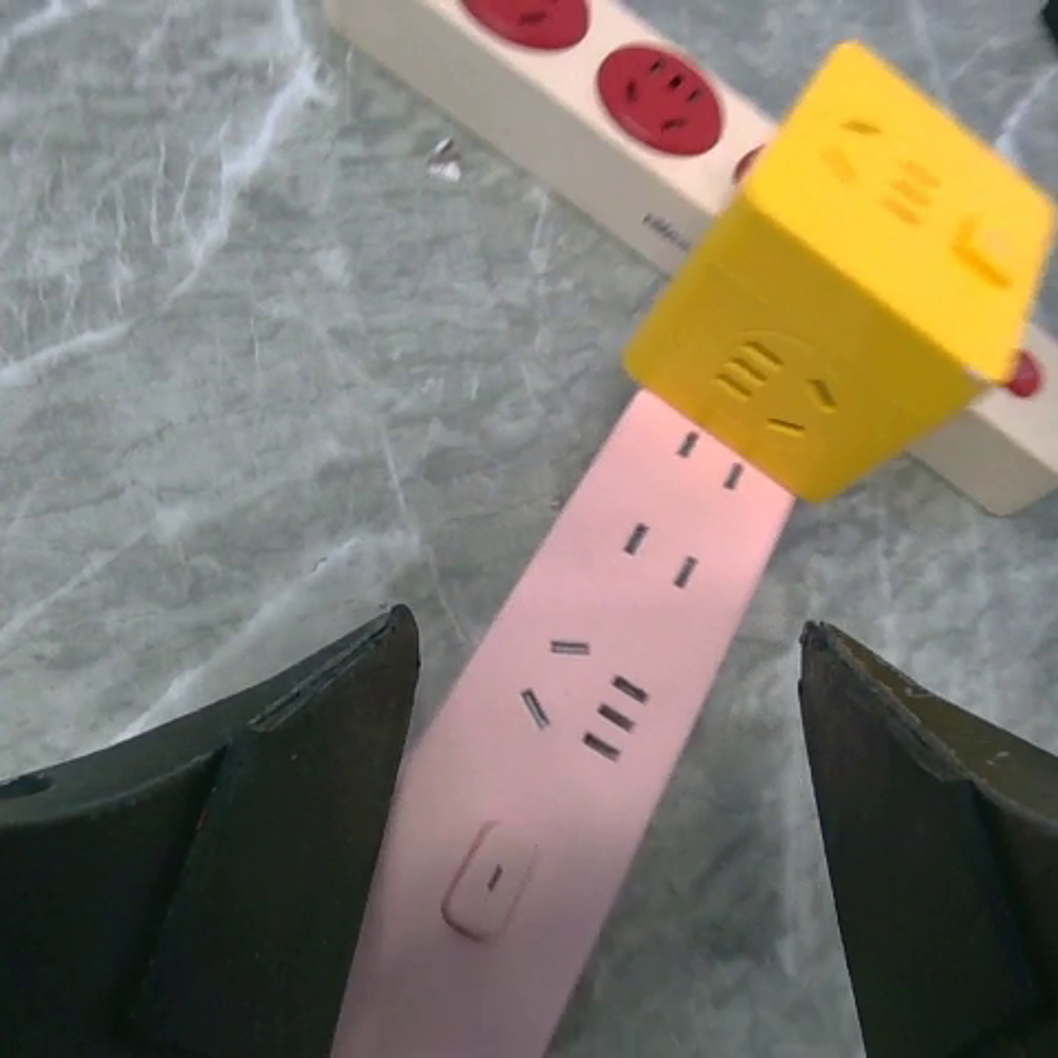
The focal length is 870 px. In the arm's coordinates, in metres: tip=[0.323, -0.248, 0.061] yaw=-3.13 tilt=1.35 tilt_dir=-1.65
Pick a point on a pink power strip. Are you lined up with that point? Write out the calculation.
Pink power strip: pixel (534, 783)
Going straight down, the gripper lands at: (572, 665)
Offset right in the picture ≈ -0.006 m
Offset up in the picture ≈ -0.023 m
Picture right, in the arm's axes = (cos(yaw), sin(yaw)) = (cos(-3.13), sin(-3.13)) = (-1.000, -0.012)
Picture up, in the arm's axes = (-sin(yaw), cos(yaw)) = (0.012, -1.000)
Move = offset right × picture right + offset up × picture up = -0.006 × (-1.000, -0.012) + (-0.023) × (0.012, -1.000) = (0.006, 0.023) m
Target = tip + move = (0.323, -0.248) + (0.006, 0.023) = (0.329, -0.225) m
Length of the move = √(0.006² + 0.023²) = 0.024 m
Lined up (within 0.02 m)? 0.024 ≥ 0.02, so no
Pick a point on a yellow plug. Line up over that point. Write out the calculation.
Yellow plug: pixel (856, 296)
Going straight down, the gripper lands at: (572, 665)
Offset right in the picture ≈ 0.031 m
Offset up in the picture ≈ 0.055 m
Picture right, in the arm's axes = (cos(yaw), sin(yaw)) = (cos(-3.13), sin(-3.13)) = (-1.000, -0.012)
Picture up, in the arm's axes = (-sin(yaw), cos(yaw)) = (0.012, -1.000)
Move = offset right × picture right + offset up × picture up = 0.031 × (-1.000, -0.012) + 0.055 × (0.012, -1.000) = (-0.030, -0.055) m
Target = tip + move = (0.323, -0.248) + (-0.030, -0.055) = (0.293, -0.303) m
Length of the move = √((-0.030)² + (-0.055)²) = 0.063 m
Already lined up (within 0.02 m)? 0.063 ≥ 0.02, so no
